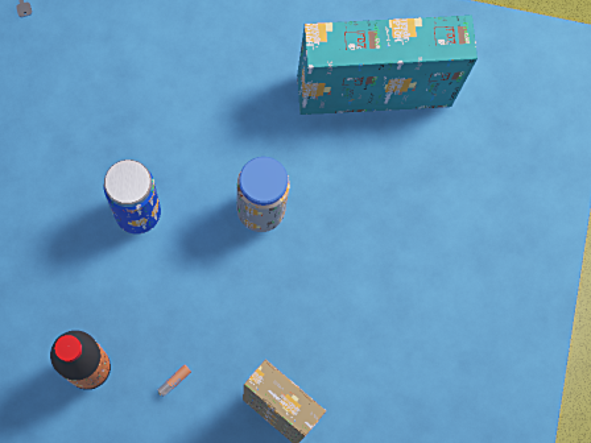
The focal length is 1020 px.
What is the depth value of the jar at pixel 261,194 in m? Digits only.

1.29

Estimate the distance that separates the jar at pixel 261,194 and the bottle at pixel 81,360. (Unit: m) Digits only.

0.30

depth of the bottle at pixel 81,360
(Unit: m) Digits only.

1.21

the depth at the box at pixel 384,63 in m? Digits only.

1.32

